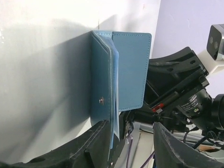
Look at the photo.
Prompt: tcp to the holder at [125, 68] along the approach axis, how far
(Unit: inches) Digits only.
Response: 3.3

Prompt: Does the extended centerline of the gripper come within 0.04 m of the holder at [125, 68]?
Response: yes

